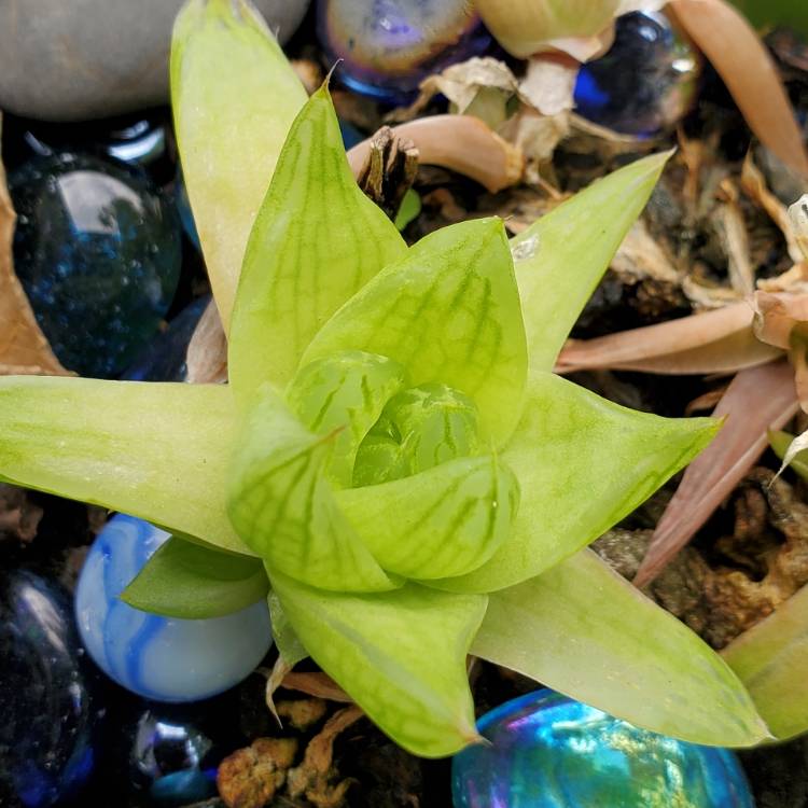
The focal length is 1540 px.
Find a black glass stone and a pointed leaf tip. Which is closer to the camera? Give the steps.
Black glass stone: at (95, 256), depth ≈ 13.3 cm
Pointed leaf tip: at (577, 252), depth ≈ 11.3 cm
Comparison: 11.3 < 13.3
Answer: pointed leaf tip
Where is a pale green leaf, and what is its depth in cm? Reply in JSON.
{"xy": [304, 251], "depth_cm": 10.5}
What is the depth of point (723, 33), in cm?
14.3
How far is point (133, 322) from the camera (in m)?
0.136
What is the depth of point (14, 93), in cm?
13.9
